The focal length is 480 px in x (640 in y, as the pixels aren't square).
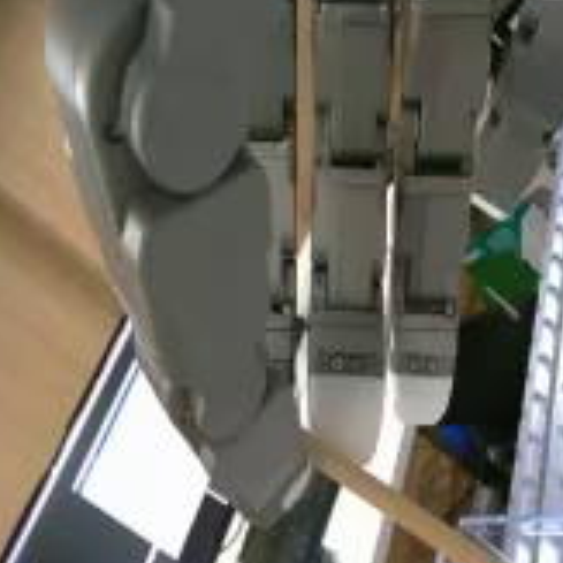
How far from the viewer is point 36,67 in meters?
2.633

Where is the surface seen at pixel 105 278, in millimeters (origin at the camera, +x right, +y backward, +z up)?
(-912, -2559, 13)

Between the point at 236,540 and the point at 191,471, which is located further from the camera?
the point at 236,540

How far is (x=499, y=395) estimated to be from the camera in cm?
90.0

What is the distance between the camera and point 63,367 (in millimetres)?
2435

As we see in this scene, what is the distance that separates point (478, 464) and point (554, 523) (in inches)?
45.51

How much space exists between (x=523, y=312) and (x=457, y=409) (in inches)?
8.32

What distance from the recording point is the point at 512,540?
0.238 m

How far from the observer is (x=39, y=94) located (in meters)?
2.601

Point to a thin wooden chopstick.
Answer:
[471,557]

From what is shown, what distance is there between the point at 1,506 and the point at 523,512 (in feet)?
8.053

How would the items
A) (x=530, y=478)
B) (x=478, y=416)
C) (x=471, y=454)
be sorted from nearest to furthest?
(x=530, y=478) → (x=478, y=416) → (x=471, y=454)

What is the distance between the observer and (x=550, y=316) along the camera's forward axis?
35.5 centimetres

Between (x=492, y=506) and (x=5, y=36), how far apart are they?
2.849 metres

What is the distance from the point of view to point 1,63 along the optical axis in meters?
2.590

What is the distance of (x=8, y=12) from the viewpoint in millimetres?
2672

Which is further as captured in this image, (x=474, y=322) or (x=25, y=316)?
(x=25, y=316)

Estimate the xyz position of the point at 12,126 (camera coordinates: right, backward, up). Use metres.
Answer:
(-1.357, -2.521, 0.593)
